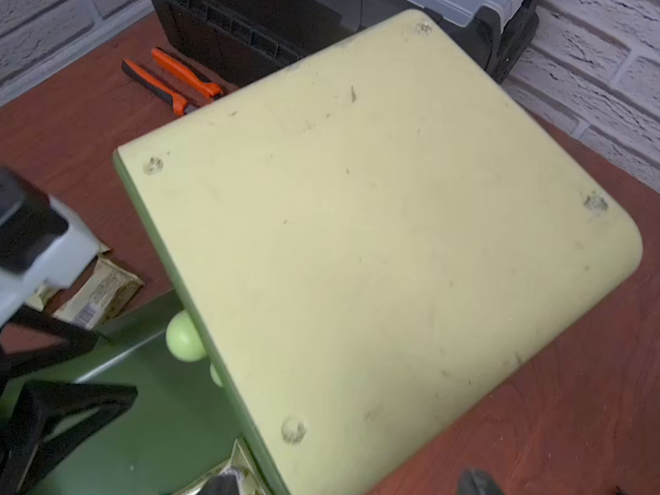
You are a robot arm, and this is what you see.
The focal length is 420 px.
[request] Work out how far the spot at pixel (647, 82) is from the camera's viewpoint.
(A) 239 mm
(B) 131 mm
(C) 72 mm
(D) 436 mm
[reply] D
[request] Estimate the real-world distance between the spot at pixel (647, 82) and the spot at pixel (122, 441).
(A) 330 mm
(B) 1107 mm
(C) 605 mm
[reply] C
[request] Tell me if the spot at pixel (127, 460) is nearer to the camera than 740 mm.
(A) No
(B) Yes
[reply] B
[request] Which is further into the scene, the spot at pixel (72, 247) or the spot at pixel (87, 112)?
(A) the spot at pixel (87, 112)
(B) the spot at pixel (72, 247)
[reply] A
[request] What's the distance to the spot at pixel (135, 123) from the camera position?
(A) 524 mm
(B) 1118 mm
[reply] A
